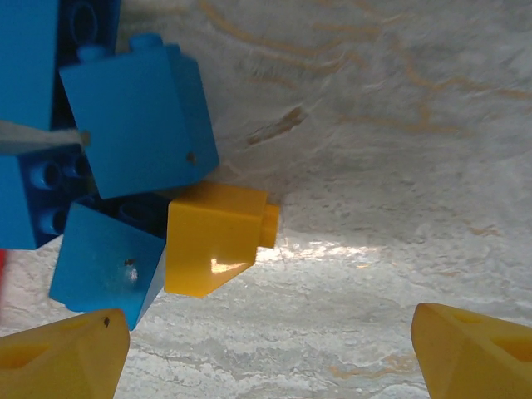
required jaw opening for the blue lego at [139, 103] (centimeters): 4.1
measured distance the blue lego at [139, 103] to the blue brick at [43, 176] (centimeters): 4.2
